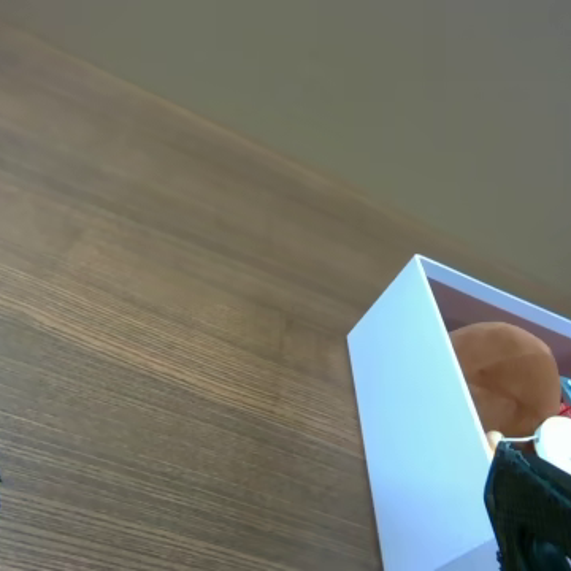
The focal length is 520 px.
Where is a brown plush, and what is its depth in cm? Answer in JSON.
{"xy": [505, 357], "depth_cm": 32.8}
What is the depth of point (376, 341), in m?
0.36
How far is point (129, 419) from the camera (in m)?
0.28
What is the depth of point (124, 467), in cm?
25.6
